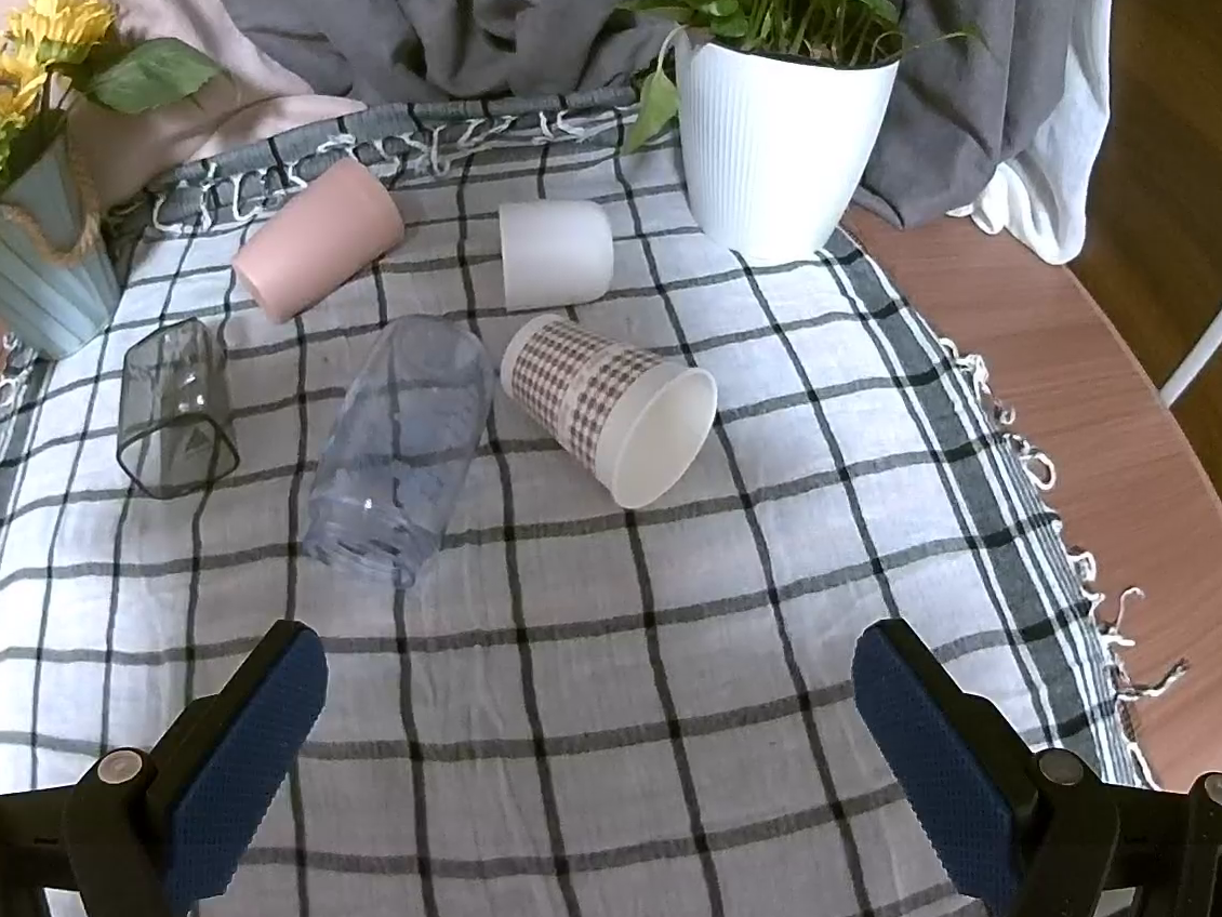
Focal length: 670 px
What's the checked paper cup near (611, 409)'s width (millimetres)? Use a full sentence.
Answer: To grasp the checked paper cup near (611, 409), the gripper must open about 61 mm.
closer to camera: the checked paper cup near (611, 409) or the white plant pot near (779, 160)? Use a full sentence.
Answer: Of the checked paper cup near (611, 409) and the white plant pot near (779, 160), the one in front from the camera's view is the checked paper cup.
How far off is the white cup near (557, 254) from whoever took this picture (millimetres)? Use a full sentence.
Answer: The range from the camera to the white cup near (557, 254) is 371 mm.
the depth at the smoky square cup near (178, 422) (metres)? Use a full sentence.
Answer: Along the camera's viewing axis, the smoky square cup near (178, 422) is 0.373 m out.
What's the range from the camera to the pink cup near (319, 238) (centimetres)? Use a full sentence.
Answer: The distance from the camera to the pink cup near (319, 238) is 39.2 cm.
